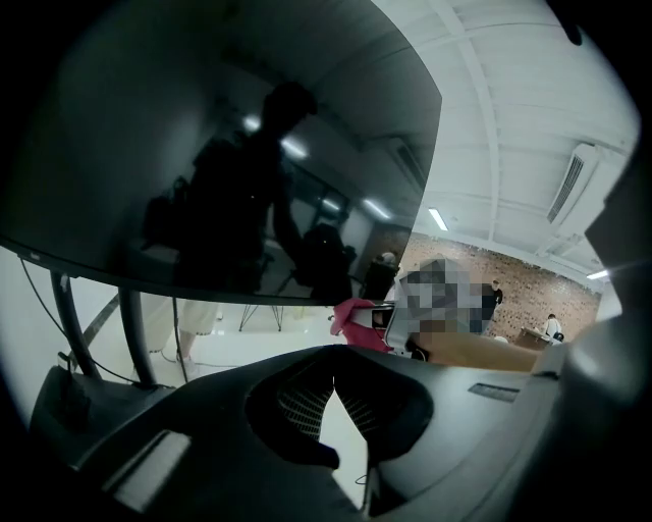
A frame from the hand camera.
How much distance separates the camera from the point at (x=412, y=290) (m)?
0.16
If I'm looking through this camera, how far away is the point at (x=439, y=202) (m)?
2.69
Need depth of the point at (x=429, y=236) from the camera. Report lengths in m.
3.95
Of the point at (x=437, y=245) and the point at (x=436, y=215), which sits deeper in the scene?
point at (x=437, y=245)
